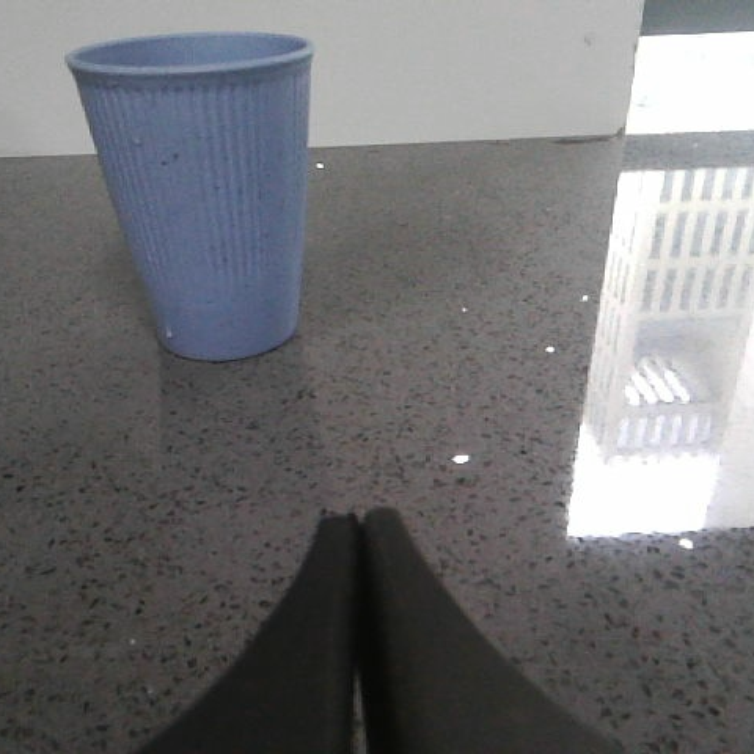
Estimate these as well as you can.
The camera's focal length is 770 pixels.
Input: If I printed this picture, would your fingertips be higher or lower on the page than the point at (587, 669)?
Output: The fingertips are higher in the picture.
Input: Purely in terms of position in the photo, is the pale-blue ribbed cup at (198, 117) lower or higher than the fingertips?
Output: In the photo, the pale-blue ribbed cup at (198, 117) appears higher than the fingertips.
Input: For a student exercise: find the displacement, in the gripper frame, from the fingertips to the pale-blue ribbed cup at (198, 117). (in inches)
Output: Move 1.9 inches left, 2.3 inches up and 5.9 inches forward.
